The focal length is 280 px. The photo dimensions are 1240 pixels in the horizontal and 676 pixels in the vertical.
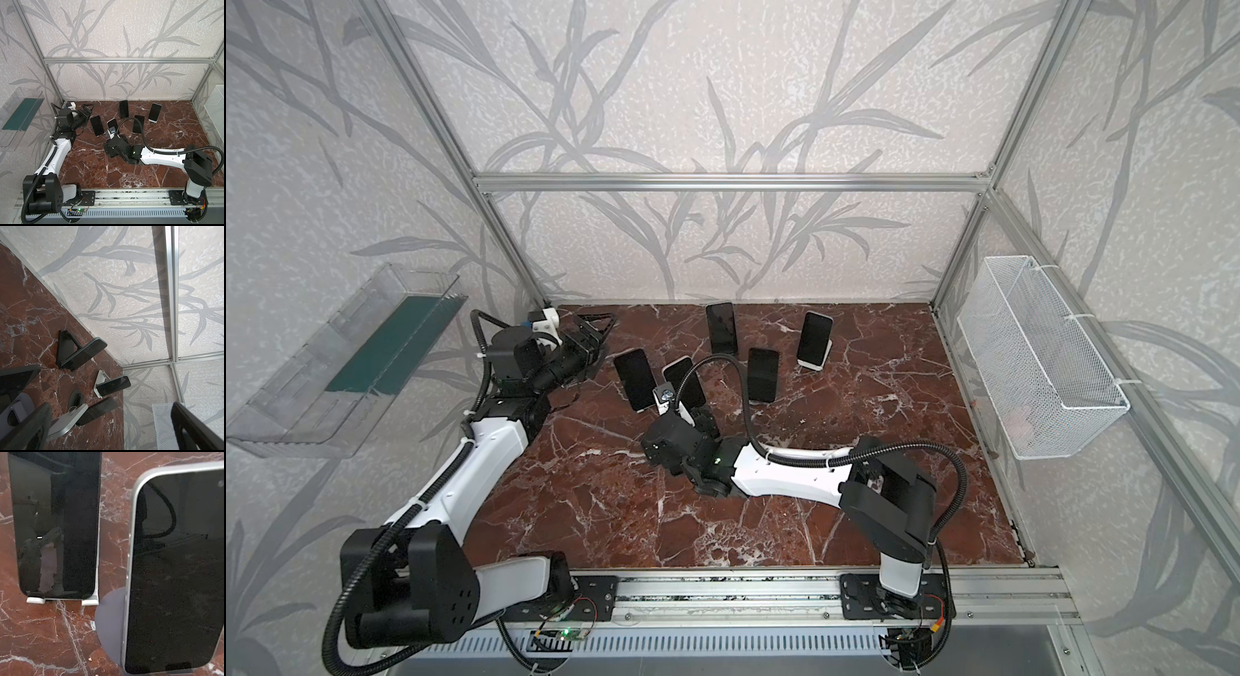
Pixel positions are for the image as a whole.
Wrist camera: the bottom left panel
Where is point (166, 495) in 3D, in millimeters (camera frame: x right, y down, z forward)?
(26, -31, 152)

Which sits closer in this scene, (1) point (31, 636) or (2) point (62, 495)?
(2) point (62, 495)

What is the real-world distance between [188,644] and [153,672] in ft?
0.120

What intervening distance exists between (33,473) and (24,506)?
0.082 ft

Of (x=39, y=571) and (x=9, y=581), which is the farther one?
(x=9, y=581)

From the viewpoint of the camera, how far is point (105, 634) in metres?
0.266

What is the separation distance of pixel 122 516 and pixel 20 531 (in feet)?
0.506

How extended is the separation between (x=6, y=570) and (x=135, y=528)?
194 mm

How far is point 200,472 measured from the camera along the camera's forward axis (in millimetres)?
150

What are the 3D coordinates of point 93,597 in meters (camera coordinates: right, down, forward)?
(-0.019, 0.031, 0.268)

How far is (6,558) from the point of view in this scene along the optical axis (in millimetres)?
311

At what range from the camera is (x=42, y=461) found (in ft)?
0.727

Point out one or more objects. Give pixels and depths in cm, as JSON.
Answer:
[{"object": "black phone", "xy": [54, 500], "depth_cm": 23.3}, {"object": "silver phone", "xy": [189, 570], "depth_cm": 17.9}, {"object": "round grey stand", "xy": [108, 617], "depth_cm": 27.7}, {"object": "white stand", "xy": [89, 600], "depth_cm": 26.2}]

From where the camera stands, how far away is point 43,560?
0.819 ft

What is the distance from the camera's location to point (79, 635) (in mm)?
263

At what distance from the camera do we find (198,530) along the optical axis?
16.5cm

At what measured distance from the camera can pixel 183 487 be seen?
0.152m

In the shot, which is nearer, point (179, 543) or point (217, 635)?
point (179, 543)
